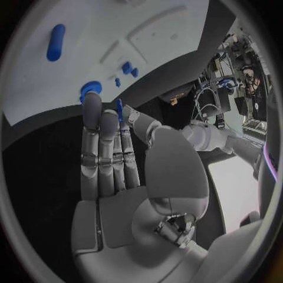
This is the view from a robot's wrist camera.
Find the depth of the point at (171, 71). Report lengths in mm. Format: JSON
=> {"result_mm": 275}
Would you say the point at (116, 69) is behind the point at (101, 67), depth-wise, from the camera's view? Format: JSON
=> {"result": true}
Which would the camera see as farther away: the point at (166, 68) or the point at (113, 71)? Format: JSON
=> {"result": "point at (166, 68)"}
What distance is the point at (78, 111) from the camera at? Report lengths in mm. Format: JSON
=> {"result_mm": 275}
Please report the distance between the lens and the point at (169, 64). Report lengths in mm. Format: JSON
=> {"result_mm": 221}
